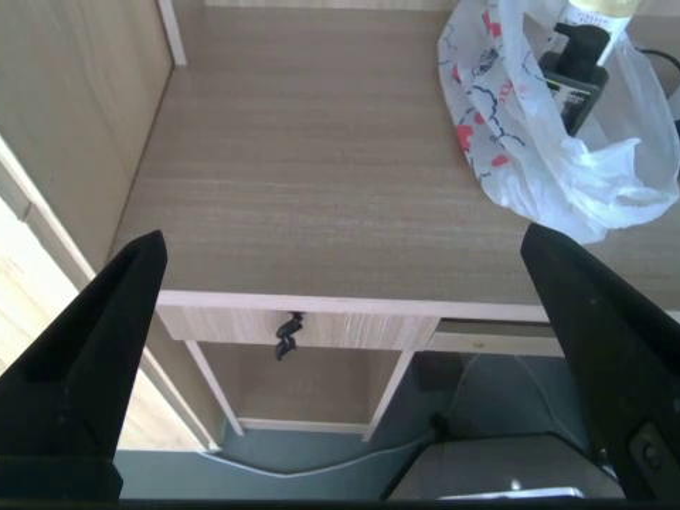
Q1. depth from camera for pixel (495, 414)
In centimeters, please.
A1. 107.5 cm, roughly.

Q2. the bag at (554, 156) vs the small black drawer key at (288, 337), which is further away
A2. It would be the small black drawer key.

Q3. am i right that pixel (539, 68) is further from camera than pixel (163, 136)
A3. no

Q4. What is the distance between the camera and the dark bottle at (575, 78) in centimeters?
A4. I'd say 44.4 cm.

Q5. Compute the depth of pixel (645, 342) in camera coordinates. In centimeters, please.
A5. 9.0 cm.

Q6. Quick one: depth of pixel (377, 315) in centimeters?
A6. Close to 46.6 cm.

